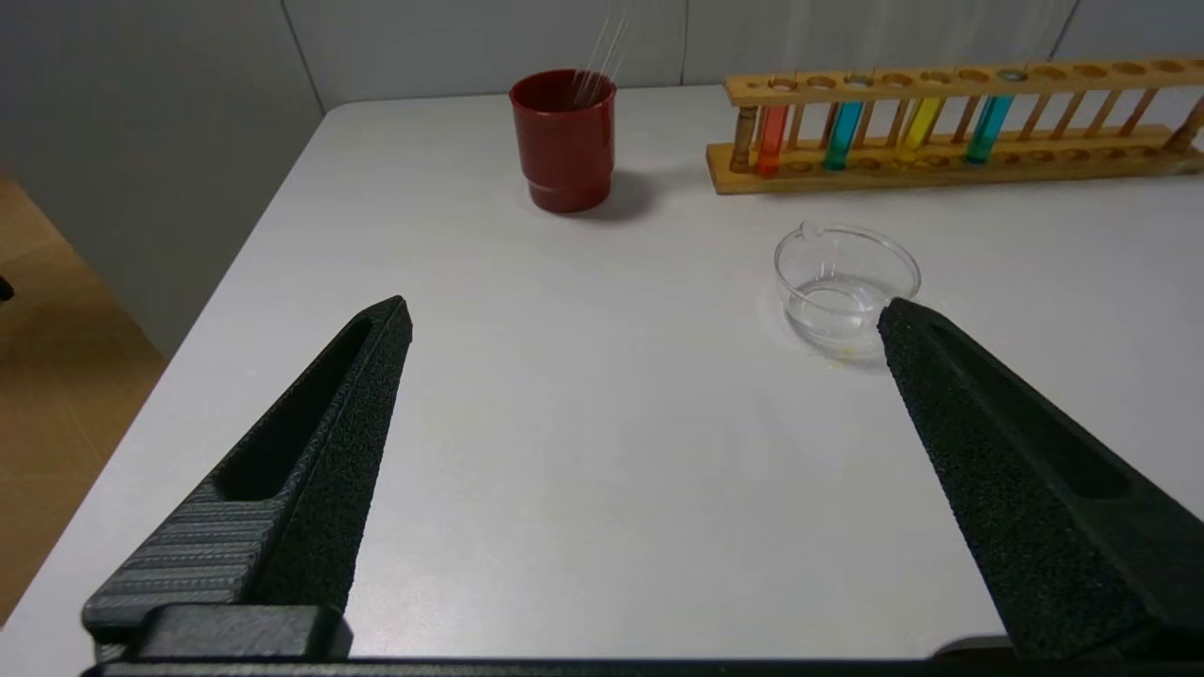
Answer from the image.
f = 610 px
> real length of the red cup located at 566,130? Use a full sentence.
At full length, the red cup located at 566,130 measures close to 4.5 inches.
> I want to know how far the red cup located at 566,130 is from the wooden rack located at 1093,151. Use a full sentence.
Between the red cup located at 566,130 and the wooden rack located at 1093,151, the distance is 17.7 inches.
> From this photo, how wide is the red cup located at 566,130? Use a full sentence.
Side to side, the width of the red cup located at 566,130 is about 2.9 inches.
